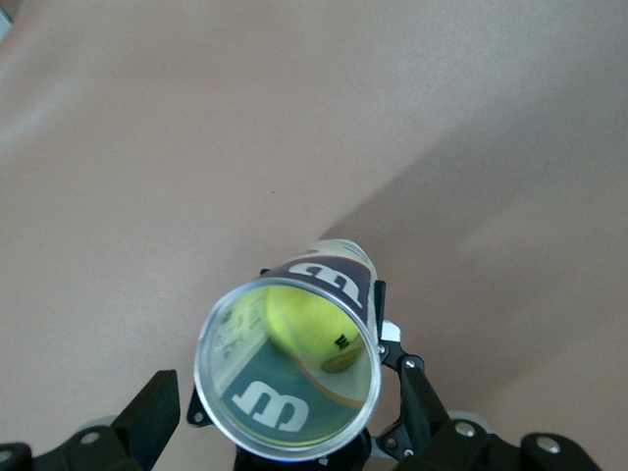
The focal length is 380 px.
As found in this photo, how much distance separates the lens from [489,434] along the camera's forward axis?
0.104 m

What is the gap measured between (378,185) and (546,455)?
0.872 feet

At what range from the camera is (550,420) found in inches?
13.94

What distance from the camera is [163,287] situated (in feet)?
1.236

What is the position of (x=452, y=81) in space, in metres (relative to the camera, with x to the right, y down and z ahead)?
(0.115, -0.131, 0.318)

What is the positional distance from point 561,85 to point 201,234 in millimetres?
339

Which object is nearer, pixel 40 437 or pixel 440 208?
pixel 440 208

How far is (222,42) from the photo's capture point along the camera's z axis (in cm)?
33.4

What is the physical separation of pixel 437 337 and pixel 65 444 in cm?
31.3

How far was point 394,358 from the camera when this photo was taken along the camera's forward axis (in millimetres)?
214

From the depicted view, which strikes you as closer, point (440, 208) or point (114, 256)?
point (440, 208)

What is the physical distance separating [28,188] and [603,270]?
546 mm

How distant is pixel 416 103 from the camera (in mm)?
324

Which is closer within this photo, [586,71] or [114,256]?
[586,71]

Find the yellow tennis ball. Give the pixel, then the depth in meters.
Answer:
[308,319], 0.215 meters

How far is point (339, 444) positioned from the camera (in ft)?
0.506

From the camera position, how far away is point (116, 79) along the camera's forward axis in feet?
1.145

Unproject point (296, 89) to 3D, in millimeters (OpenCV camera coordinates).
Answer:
(-17, -130, 333)

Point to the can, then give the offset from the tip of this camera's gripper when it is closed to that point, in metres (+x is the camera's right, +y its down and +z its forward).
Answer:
(281, 407), offset (-0.006, 0.022, 0.017)
